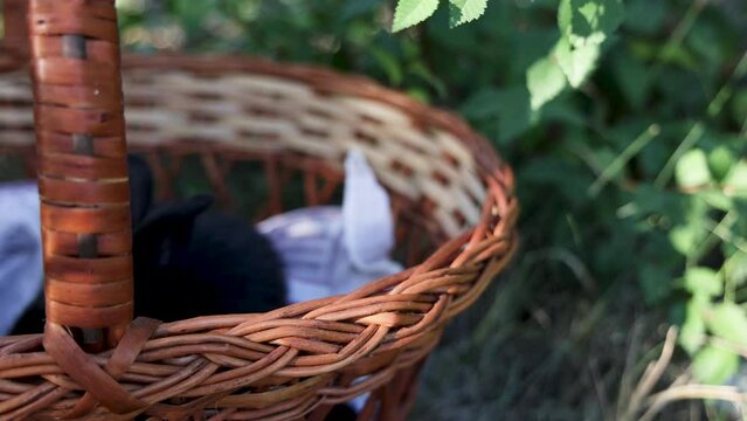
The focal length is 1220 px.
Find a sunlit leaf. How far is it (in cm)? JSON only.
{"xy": [545, 82], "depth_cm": 69.6}
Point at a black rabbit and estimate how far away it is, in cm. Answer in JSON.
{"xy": [191, 261], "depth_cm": 68.9}
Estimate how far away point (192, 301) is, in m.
0.653
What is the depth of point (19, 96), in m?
0.844
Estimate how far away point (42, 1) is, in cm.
52.1
